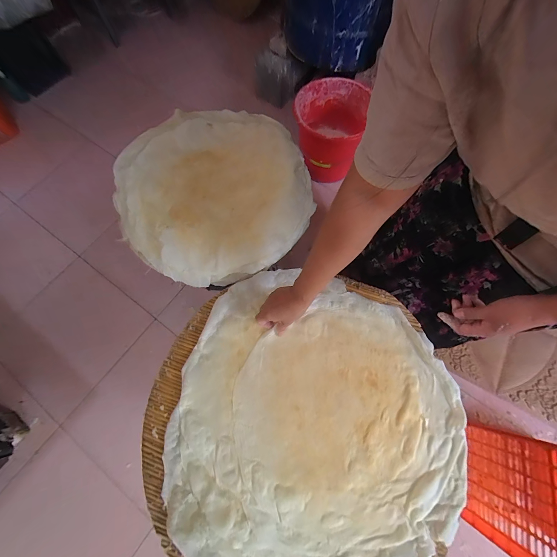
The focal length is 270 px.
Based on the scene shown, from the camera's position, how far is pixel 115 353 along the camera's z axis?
3.491ft

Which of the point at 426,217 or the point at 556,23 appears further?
the point at 426,217

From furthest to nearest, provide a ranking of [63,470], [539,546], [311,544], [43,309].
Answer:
[43,309] > [63,470] > [539,546] > [311,544]

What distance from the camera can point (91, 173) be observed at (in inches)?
57.51

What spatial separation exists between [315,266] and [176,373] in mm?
386

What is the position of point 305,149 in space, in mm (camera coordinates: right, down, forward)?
(113, -531, 1091)

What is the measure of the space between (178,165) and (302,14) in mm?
952

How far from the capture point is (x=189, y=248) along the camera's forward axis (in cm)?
63.0

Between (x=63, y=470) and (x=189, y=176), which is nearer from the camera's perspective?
(x=189, y=176)

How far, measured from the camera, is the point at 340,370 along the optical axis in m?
0.58

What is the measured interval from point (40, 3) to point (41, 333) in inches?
55.66

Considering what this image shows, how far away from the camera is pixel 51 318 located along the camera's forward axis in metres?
1.07

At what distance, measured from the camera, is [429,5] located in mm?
178

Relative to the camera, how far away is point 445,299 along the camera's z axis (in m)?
0.63

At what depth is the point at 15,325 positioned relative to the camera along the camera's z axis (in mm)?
1044

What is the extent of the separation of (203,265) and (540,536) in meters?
0.98

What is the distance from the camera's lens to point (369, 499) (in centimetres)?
50.0

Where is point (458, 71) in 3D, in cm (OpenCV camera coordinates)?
(13.6, -15.6, 20.0)

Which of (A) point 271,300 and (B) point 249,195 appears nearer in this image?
(A) point 271,300

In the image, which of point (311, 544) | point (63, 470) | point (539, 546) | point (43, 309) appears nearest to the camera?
point (311, 544)

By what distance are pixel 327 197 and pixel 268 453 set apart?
1.17 m

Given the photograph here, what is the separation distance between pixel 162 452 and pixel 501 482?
89.4 centimetres

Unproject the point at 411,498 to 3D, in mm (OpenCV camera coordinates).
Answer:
(247, 408, 493)
